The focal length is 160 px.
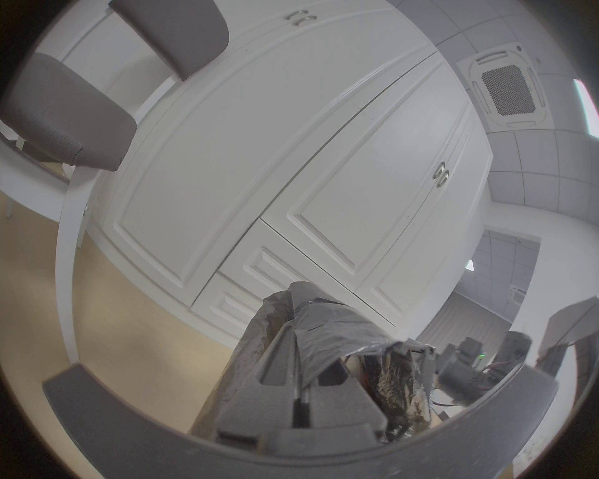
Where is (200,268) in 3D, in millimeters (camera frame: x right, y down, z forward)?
(-276, 79, 405)

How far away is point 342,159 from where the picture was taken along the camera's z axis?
41.3 centimetres

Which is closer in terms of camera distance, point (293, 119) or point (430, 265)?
point (293, 119)

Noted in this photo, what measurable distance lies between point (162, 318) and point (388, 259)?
0.787 meters

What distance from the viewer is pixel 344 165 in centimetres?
41.9

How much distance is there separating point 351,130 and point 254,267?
477mm

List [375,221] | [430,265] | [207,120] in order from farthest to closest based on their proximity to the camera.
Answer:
[430,265], [375,221], [207,120]

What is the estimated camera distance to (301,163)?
0.395 m

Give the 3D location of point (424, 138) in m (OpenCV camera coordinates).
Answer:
(0.476, -0.386, 0.450)

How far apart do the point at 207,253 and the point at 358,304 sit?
517 mm

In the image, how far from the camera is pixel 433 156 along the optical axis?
476mm

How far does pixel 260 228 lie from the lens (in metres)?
0.407

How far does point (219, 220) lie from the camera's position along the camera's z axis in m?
0.388

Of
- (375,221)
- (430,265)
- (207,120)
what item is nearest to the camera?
(207,120)

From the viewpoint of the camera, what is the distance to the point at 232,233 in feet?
1.320

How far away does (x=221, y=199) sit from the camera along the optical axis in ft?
1.238

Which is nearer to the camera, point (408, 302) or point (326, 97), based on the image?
point (326, 97)

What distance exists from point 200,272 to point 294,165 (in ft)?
1.281

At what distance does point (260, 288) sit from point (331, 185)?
353 millimetres

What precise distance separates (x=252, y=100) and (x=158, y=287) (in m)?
0.607

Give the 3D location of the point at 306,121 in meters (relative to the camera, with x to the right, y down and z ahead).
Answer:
(0.021, -0.315, 0.370)

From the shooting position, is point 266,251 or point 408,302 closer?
point 266,251

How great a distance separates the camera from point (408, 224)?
515 millimetres
